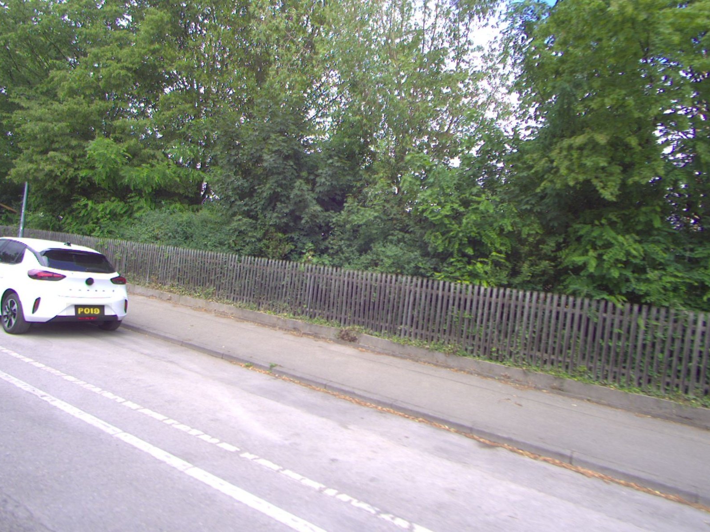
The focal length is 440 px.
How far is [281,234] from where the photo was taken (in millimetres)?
10445

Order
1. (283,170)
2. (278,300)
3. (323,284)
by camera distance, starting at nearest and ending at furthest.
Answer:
(323,284) < (278,300) < (283,170)

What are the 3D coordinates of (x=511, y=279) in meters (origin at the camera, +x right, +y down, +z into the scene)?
(2.90, 0.24, 8.25)

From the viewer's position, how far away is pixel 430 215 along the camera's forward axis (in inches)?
329

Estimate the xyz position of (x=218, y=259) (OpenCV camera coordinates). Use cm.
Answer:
(-346, -15, 1097)

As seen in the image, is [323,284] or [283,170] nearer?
[323,284]

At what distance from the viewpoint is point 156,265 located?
12.2 metres

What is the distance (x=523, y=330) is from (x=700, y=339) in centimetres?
228

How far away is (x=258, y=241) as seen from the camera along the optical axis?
35.2ft

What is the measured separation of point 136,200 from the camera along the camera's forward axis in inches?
535

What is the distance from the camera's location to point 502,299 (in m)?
7.55

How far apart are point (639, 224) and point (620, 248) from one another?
461mm

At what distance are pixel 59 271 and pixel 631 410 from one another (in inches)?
347

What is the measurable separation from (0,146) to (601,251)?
65.8 ft

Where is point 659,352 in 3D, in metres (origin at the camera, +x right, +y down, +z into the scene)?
(4.34, 1.20, 6.38)

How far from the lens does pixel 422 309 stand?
821cm

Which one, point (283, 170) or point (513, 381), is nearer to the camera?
point (513, 381)

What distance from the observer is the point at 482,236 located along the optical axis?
26.1 ft

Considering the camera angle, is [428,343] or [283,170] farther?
[283,170]

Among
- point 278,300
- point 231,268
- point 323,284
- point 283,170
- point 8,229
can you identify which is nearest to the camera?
point 323,284

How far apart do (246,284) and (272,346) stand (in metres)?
2.88

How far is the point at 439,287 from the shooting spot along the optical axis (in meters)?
8.43

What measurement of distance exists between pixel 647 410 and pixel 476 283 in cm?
305
